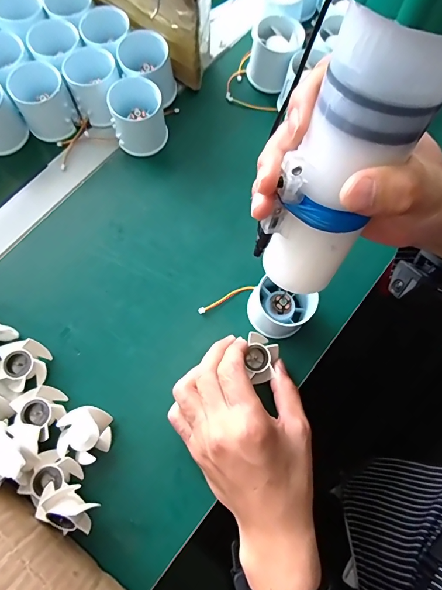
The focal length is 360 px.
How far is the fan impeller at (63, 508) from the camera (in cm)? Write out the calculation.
Opposite edges: (37, 503), (91, 524)
Real span ≈ 4.4 cm
Span in pixels = √((91 - 37)² + (524 - 503)²) = 58 px
Distance = focal length · real span / span in pixels = 360 · 4.4 / 58 = 27.3 cm
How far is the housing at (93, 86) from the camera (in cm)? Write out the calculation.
Opposite edges: (76, 49), (111, 125)
Real span ≈ 8.7 cm
Span in pixels = √((111 - 76)² + (125 - 49)²) = 84 px
Distance = focal length · real span / span in pixels = 360 · 8.7 / 84 = 37.3 cm
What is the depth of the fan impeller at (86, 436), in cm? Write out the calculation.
Opposite edges: (85, 405), (85, 465)
Real span ≈ 5.0 cm
Span in pixels = 465 - 405 = 60 px
Distance = focal length · real span / span in pixels = 360 · 5.0 / 60 = 30.0 cm
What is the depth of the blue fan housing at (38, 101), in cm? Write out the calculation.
Opposite edges: (24, 62), (63, 140)
Real span ≈ 9.0 cm
Span in pixels = √((63 - 24)² + (140 - 62)²) = 87 px
Distance = focal length · real span / span in pixels = 360 · 9.0 / 87 = 37.2 cm
